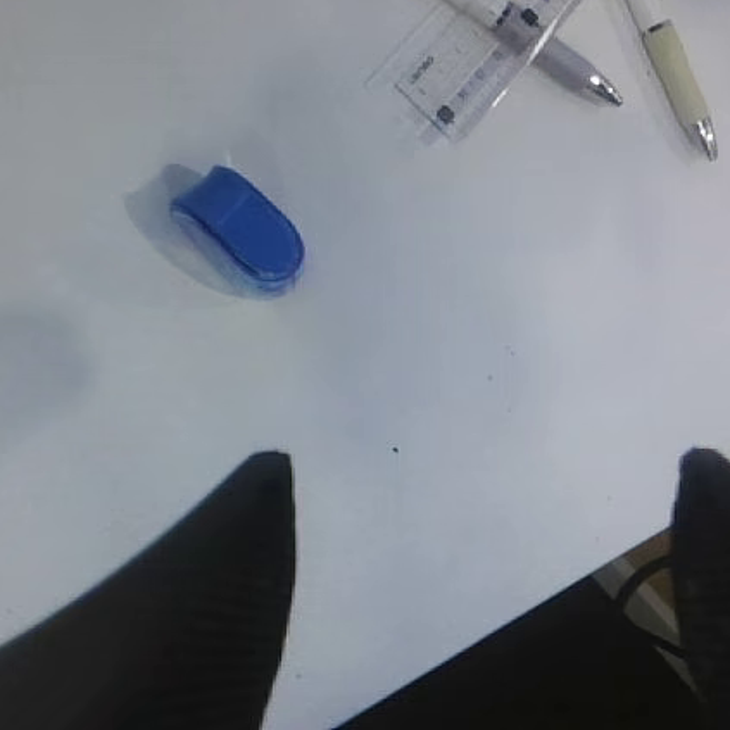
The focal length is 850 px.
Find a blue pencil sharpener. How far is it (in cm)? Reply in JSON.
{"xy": [239, 226], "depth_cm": 22.7}
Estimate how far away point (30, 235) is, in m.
0.24
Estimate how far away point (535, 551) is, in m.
0.29
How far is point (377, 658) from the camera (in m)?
0.27
